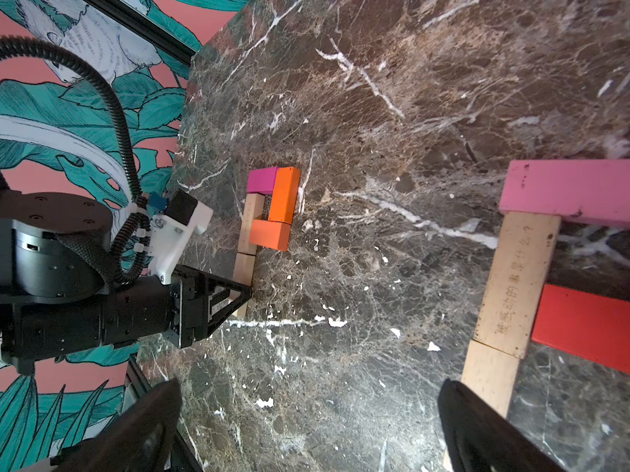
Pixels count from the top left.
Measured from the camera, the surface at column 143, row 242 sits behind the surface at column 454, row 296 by 2.7 inches.
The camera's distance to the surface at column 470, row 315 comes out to 7.0 inches.
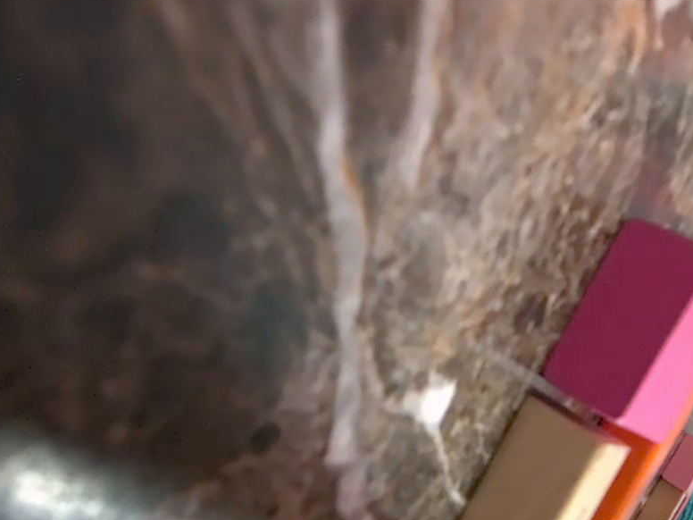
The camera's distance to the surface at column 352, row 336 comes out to 2.2 inches.
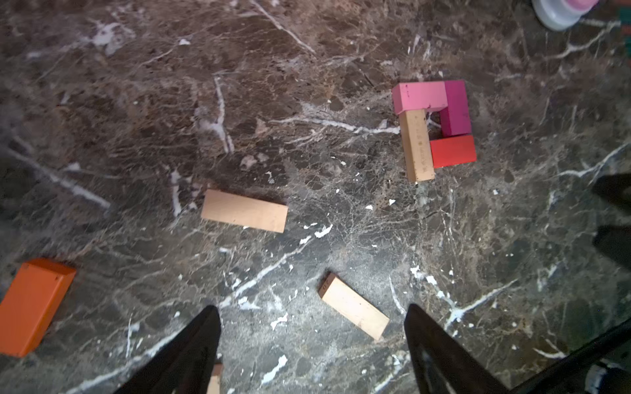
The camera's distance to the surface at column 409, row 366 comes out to 9.8 inches.
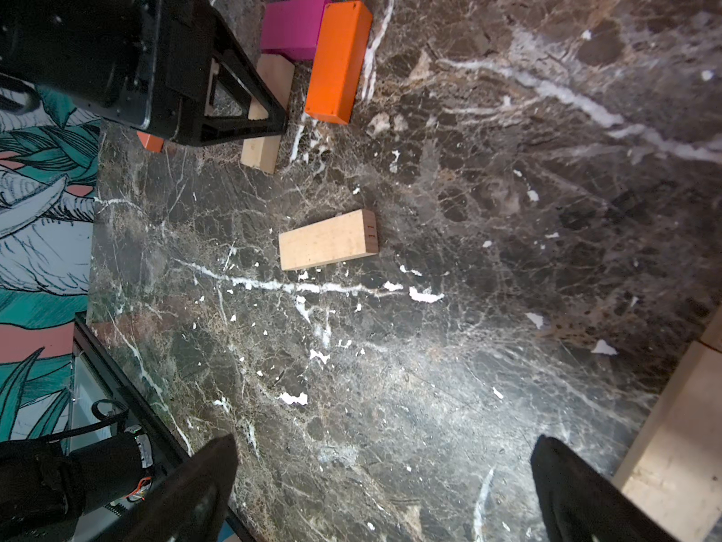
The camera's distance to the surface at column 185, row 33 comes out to 5.7 inches.
